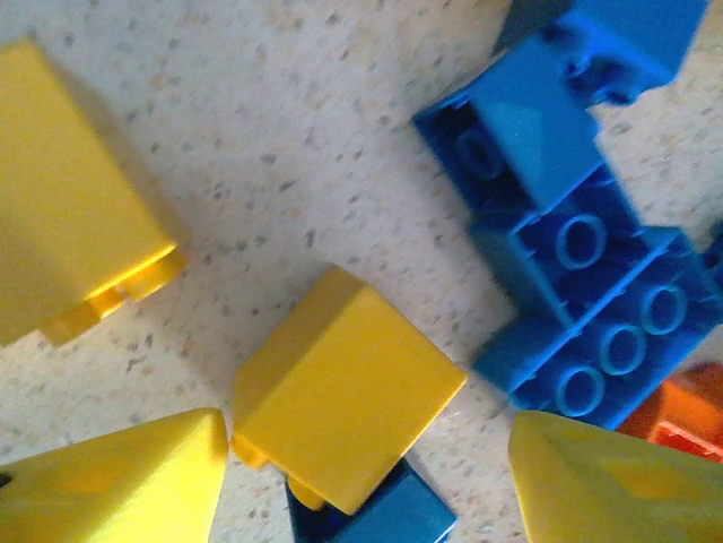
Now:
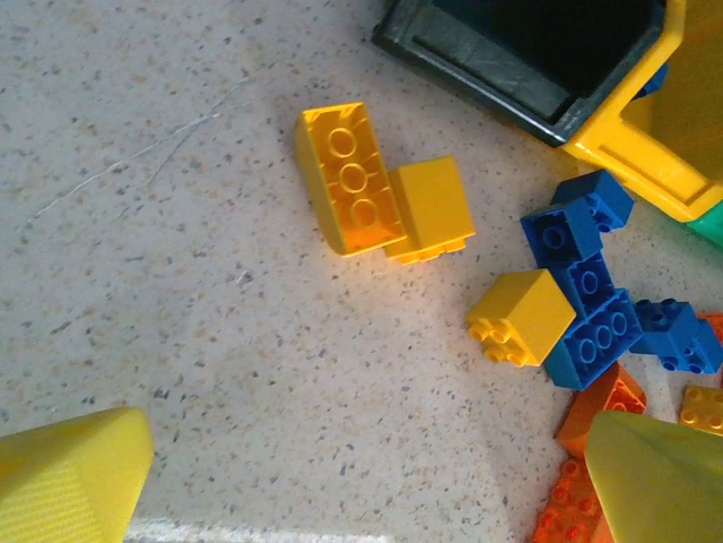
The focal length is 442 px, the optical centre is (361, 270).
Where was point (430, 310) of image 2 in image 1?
[210, 378]
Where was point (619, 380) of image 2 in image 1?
[663, 423]
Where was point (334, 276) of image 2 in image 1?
out of view
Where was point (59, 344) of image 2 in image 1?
out of view
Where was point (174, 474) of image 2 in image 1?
out of view
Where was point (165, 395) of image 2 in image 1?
out of view
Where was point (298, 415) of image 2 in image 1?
out of view
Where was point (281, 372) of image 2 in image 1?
out of view
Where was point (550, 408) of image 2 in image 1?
hidden
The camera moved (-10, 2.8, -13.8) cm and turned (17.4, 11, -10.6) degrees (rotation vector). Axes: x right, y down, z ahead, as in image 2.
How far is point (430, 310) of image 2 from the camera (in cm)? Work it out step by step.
In image 1: (210, 378)
Lens distortion: small
With the camera's turn undone = (210, 378) rotated by (-17.4, -11, 10.6) degrees = (42, 509)
Disparity in x = 42 − 430 = -388 px
Pixels from centre = 42 − 361 = -319 px
Depth = (focal length × move right − pixels from centre × move ahead) / disparity = (442 × (-10) − (-319) × (-13.8)) / (-388) = (-4420 − 4402.2) / (-388) = -8822.2 / (-388) = 22.7 cm
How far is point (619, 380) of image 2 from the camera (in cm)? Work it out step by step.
In image 1: (663, 423)
Lens distortion: small
With the camera's turn undone = (663, 423) rotated by (-17.4, -11, 10.6) degrees = (546, 622)
Disparity in y = 622 − 380 = 242 px
Pixels from centre = 622 − 270 = 352 px
Depth = (focal length × move down − pixels from centre × move ahead) / disparity = (442 × 2.8 − 352 × (-13.8)) / 242 = (1237.6 − (-4857.6)) / 242 = 6095.2 / 242 = 25.2 cm
